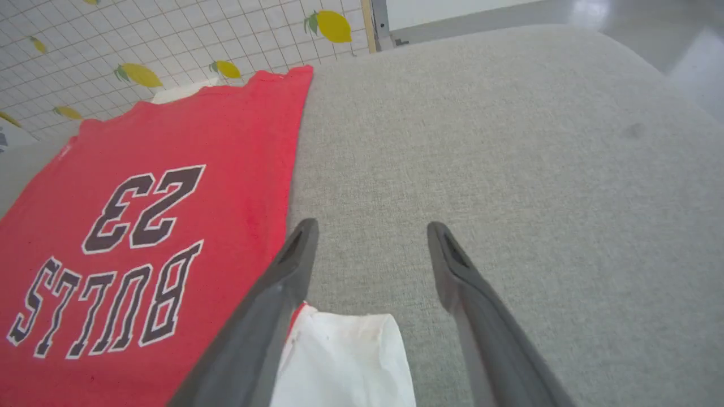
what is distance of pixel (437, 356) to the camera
approximately 14.9 cm
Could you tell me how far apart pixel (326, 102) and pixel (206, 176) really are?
approximately 13.7 cm
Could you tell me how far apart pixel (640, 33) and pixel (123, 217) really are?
approximately 138.7 cm
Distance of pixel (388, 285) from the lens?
approximately 17.4 cm
